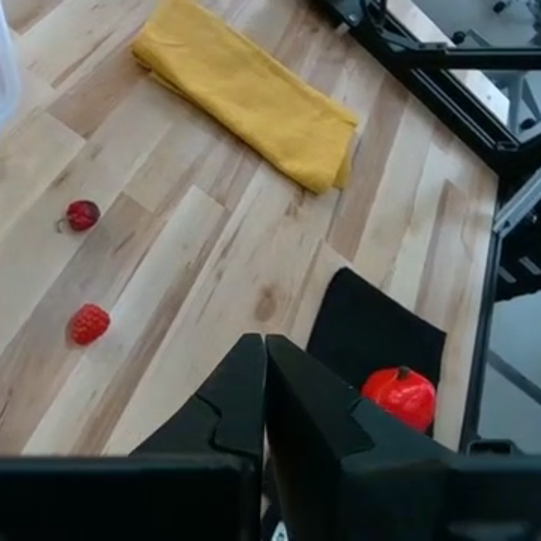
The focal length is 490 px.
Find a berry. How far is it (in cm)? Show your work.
Pixel: (92, 320)
Opposite edges: (72, 340), (102, 310)
Size in pixels = sqrt((102 - 72)^2 + (340 - 310)^2) = 42 px
True size: about 2.7 cm
Distance = focal length * true size / size in pixels = 490 * 2.7 / 42 = 31.5 cm
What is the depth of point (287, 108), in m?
0.505
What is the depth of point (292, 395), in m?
0.077
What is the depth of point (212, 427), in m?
0.064
